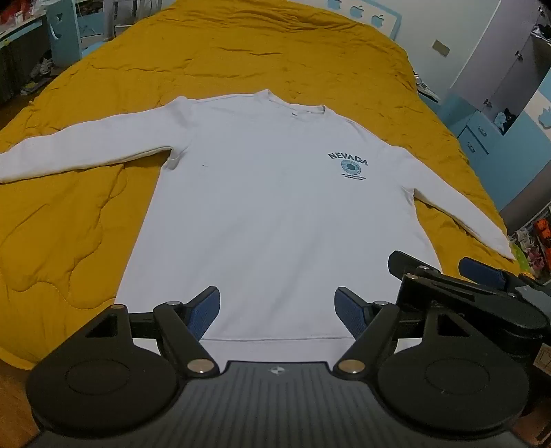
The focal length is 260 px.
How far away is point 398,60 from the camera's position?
127.1cm

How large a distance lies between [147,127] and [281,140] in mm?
283

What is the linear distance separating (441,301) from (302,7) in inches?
69.04

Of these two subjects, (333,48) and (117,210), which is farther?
(333,48)

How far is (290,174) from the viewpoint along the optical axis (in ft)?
1.524

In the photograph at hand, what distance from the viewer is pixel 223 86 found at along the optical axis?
2.030 feet

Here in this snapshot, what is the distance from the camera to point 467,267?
200 millimetres

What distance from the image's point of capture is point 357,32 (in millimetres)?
1248

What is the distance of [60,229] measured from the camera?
0.276m

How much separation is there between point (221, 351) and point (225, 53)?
0.972m

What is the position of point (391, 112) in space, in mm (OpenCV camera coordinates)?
(405, -420, 800)

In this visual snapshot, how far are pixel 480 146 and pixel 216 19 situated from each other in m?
1.967

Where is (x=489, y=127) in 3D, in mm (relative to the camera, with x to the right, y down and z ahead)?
(1553, -748, 1313)

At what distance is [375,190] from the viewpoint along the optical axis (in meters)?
0.500

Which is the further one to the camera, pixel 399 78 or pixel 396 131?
pixel 399 78

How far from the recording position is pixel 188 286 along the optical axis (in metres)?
0.290

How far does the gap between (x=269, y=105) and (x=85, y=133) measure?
0.433 meters

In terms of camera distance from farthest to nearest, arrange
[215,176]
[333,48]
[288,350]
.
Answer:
[333,48]
[215,176]
[288,350]

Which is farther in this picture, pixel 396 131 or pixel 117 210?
pixel 396 131

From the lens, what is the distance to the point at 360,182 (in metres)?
0.505

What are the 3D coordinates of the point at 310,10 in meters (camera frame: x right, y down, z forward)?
(0.195, -1.349, 1.157)

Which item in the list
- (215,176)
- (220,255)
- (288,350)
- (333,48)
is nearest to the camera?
(288,350)

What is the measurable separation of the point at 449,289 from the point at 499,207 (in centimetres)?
179.3
